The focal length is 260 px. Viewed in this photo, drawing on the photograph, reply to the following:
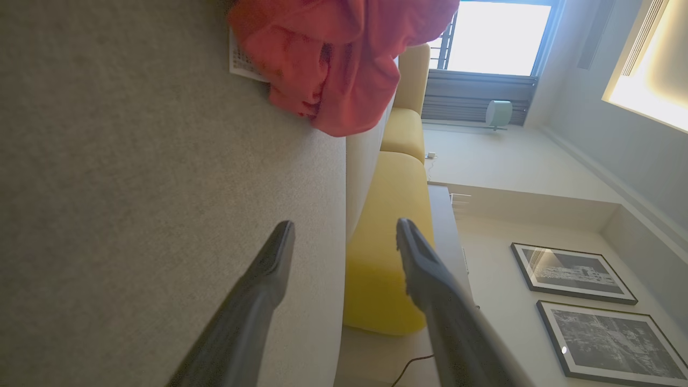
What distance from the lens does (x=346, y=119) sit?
182 millimetres

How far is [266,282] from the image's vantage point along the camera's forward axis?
0.075 m

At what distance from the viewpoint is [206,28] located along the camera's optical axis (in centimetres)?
11.8

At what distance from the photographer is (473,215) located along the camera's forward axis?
7.261ft

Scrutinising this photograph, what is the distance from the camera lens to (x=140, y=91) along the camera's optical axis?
0.097 metres

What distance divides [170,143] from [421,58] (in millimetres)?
3032

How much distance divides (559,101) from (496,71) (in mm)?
863

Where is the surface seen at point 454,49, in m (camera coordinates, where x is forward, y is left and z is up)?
(3.454, -1.476, 2.085)

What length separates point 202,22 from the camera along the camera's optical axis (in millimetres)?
116

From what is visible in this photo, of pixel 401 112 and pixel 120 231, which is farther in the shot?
pixel 401 112

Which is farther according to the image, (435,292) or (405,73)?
(405,73)

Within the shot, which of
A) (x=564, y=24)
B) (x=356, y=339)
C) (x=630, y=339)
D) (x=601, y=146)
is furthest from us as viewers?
(x=564, y=24)

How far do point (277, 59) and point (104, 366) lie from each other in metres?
0.160

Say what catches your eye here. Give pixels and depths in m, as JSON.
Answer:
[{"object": "yellow cushion", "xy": [387, 242], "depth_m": 1.010}]

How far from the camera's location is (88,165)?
0.087m

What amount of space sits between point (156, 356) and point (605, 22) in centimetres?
417.6

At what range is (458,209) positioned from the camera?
2187 millimetres

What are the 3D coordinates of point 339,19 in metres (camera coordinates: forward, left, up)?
(0.110, 0.002, 0.079)
